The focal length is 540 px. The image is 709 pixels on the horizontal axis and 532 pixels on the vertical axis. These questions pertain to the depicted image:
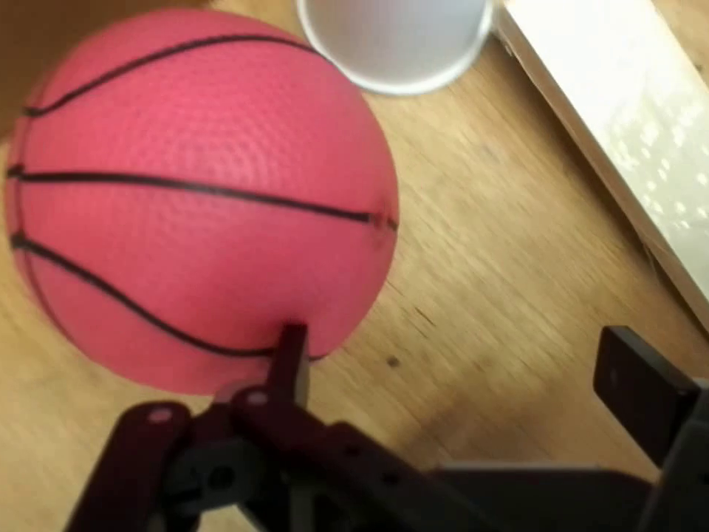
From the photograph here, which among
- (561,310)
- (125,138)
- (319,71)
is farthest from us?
(561,310)

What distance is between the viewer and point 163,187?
12.8 centimetres

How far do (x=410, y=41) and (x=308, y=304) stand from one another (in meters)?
0.114

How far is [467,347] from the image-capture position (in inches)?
9.10

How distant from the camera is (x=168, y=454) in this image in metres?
0.097

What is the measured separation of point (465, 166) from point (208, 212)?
143mm

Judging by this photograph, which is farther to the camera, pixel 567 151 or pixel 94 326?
pixel 567 151

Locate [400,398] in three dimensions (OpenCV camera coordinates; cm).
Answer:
(1.9, 5.6, 22.7)

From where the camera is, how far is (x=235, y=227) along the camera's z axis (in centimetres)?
13.3

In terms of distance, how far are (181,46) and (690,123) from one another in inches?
7.65

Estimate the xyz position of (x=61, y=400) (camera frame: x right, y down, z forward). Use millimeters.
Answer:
(-120, 55, 222)

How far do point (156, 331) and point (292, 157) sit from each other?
2.23 inches

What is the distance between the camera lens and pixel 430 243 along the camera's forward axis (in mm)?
236

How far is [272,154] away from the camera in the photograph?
0.440 feet

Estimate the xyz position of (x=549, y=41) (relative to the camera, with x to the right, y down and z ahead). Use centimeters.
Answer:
(7.5, -8.7, 21.0)

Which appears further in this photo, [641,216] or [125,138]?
[641,216]

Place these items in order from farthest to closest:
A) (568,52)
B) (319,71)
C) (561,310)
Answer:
1. (561,310)
2. (568,52)
3. (319,71)

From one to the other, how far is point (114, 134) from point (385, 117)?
139 millimetres

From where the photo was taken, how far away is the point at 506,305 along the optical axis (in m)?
0.234

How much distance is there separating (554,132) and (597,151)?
33 mm

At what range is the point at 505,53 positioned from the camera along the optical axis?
9.74 inches

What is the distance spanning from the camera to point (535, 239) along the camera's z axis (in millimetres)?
238

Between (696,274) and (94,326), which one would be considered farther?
(696,274)
